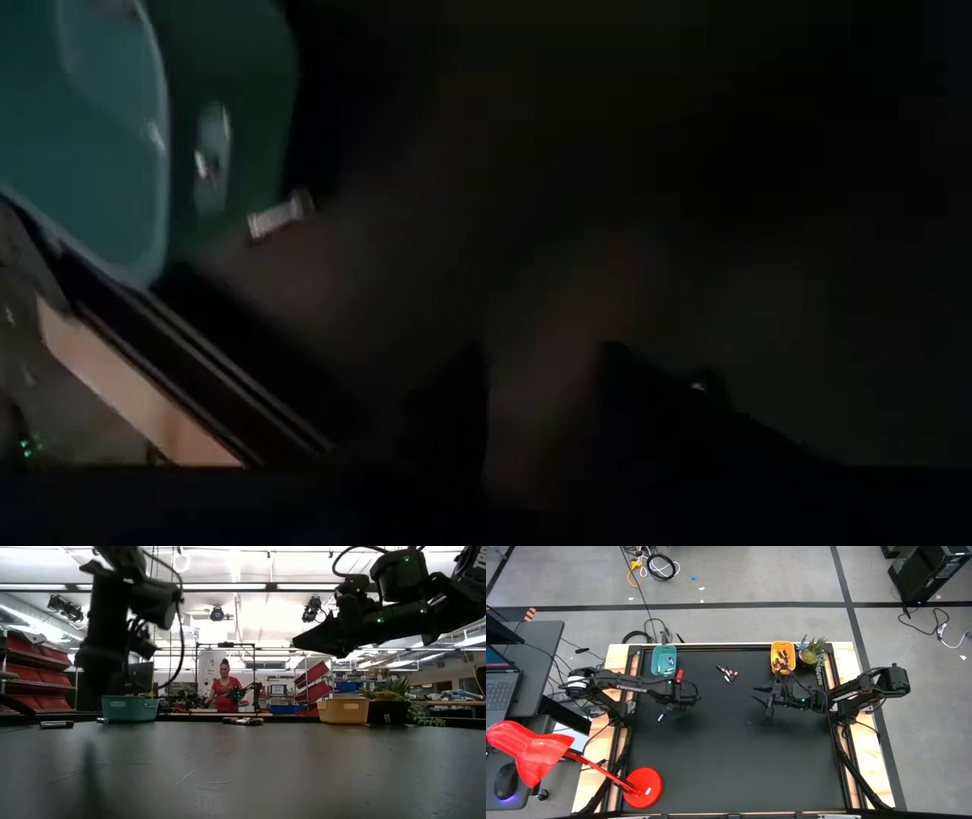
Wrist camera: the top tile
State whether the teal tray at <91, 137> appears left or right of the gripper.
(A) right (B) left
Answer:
B
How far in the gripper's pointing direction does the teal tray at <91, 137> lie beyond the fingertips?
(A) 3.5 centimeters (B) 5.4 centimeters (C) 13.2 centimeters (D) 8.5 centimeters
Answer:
C
